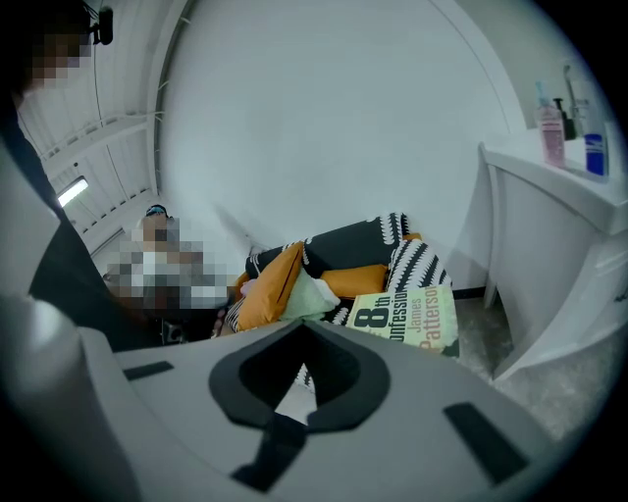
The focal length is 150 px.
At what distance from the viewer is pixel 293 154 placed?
0.676 m

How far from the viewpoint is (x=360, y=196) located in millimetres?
635

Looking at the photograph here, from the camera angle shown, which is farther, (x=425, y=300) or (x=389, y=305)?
(x=389, y=305)

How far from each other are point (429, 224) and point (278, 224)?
0.891 m

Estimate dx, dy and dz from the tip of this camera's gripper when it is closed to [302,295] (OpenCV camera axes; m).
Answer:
(-0.018, 0.151, 0.564)

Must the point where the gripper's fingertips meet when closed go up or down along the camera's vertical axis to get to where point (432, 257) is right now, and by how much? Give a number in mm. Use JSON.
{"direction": "up", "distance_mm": 34}

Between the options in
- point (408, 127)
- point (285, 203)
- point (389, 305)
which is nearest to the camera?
point (389, 305)

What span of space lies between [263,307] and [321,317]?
26.4cm

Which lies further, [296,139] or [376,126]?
[296,139]

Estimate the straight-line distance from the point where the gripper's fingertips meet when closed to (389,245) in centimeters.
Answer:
61.4

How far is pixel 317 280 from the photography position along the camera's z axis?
0.762 meters

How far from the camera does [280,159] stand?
73.1cm

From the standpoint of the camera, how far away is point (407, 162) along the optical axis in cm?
45.2

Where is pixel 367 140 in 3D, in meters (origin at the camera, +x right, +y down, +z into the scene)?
(0.232, -0.435, 0.478)

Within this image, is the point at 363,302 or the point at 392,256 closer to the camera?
the point at 363,302

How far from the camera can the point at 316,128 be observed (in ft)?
1.806

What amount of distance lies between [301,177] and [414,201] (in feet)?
1.811

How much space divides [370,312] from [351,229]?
45.2cm

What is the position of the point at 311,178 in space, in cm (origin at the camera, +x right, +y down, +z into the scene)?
(1.7, -37.1, 70.9)

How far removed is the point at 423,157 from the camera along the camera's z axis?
0.411 m

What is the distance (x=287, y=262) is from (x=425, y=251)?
0.639 meters

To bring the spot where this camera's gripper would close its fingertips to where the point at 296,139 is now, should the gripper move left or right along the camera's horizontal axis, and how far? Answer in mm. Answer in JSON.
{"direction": "left", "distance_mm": 48}

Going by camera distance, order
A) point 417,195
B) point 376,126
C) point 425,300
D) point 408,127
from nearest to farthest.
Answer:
point 425,300 < point 408,127 < point 376,126 < point 417,195

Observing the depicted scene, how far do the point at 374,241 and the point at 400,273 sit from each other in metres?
0.245

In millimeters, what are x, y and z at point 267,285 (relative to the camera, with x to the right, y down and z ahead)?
(-193, 162, 680)

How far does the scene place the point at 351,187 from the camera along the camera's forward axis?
0.630 meters

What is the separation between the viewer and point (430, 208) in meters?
0.503
